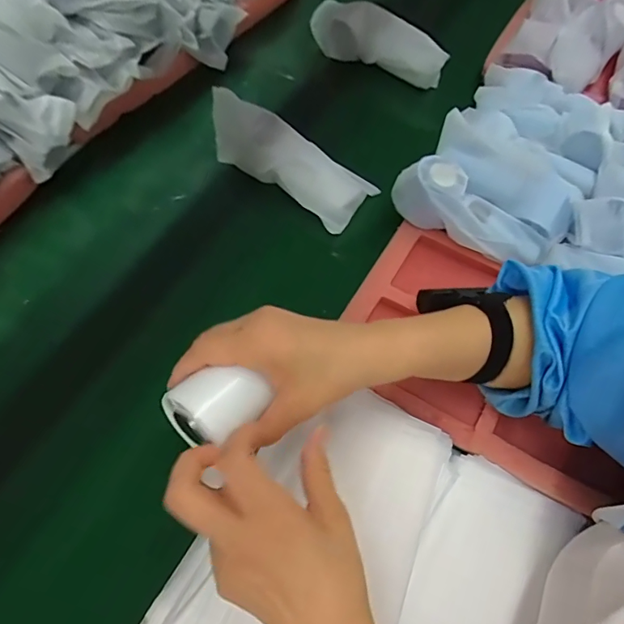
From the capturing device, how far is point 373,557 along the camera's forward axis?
333 millimetres

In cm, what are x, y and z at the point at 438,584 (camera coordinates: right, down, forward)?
(10.4, 22.3, 35.0)

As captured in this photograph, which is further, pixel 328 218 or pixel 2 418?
pixel 2 418

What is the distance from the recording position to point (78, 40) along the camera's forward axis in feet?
1.91

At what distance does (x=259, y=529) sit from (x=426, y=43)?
60.3cm

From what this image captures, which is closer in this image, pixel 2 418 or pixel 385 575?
pixel 385 575

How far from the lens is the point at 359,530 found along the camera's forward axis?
0.34 metres

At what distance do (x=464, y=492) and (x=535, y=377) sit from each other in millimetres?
120

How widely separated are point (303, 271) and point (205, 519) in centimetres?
32.7

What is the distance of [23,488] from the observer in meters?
0.48

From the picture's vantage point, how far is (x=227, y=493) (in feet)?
0.85

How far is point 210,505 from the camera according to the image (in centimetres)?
25.7

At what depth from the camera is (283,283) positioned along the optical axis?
540 mm

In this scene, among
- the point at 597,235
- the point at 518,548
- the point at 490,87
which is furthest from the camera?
the point at 490,87

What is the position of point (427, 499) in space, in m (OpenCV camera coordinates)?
(0.095, 0.153, 0.353)

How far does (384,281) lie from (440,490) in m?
0.24

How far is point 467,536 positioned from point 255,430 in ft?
0.71

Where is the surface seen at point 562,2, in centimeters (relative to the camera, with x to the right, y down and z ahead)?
(32.5, -39.3, 58.5)

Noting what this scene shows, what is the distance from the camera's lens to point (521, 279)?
1.273 feet

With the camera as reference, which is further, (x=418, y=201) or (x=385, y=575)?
(x=418, y=201)

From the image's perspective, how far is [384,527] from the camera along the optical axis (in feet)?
1.13

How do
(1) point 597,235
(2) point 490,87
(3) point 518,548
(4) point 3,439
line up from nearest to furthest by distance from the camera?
(3) point 518,548 < (1) point 597,235 < (2) point 490,87 < (4) point 3,439

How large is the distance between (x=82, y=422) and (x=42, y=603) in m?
0.17
